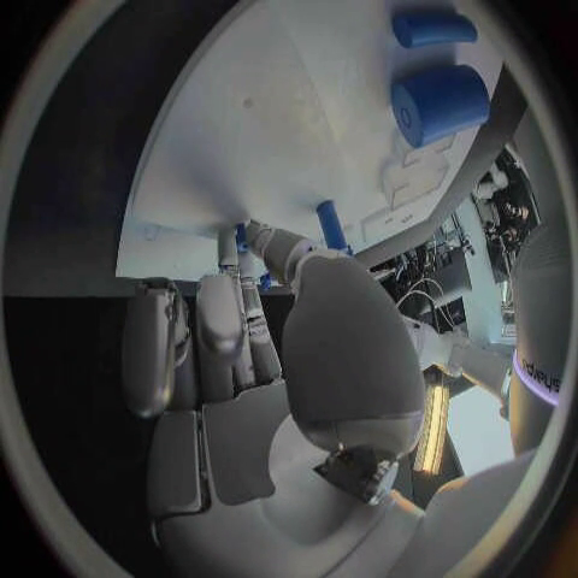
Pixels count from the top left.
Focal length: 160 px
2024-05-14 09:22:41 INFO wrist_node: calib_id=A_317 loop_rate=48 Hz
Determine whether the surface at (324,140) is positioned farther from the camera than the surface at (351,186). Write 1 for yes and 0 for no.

0

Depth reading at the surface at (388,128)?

7.8 centimetres, roughly.

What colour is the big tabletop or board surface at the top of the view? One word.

White

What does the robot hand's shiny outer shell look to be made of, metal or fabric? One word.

Metal

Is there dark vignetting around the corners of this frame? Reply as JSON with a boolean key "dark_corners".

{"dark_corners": true}

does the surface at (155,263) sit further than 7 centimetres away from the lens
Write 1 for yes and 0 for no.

1

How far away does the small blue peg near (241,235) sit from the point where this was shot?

Somewhere near 12.4 centimetres.

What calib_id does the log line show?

It's A_317

